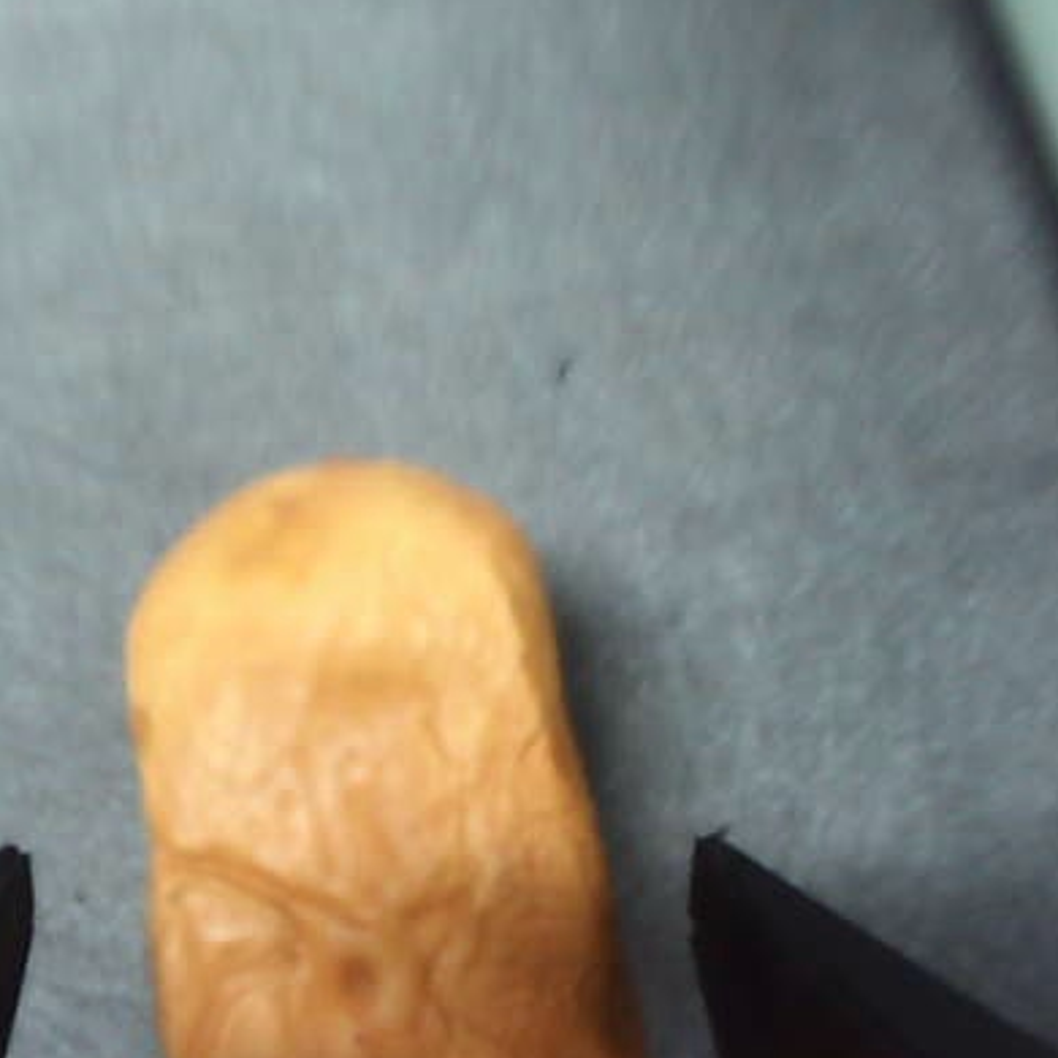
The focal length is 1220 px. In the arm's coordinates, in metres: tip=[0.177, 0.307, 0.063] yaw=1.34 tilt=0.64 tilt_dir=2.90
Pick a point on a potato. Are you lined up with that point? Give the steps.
Potato: at (383, 866)
Spot straight below the gripper: (370, 884)
Error right in the image ~ 0.001 m
Error up in the image ~ 0.001 m
Image right, in the arm's axes = (cos(yaw), sin(yaw)) = (cos(1.34), sin(1.34)) = (0.229, 0.973)
Image up, in the arm's axes = (-sin(yaw), cos(yaw)) = (-0.973, 0.229)
Move = error right * image right + error up * image up = 0.001 * (0.229, 0.973) + 0.001 * (-0.973, 0.229) = (-0.001, 0.001) m
New position = tip + move = (0.177, 0.307) + (-0.001, 0.001) = (0.176, 0.308) m
Distance to move = sqrt((-0.001)**2 + 0.001**2) = 0.001 m
Lined up (within 0.02 m)? 0.001 < 0.02, so yes
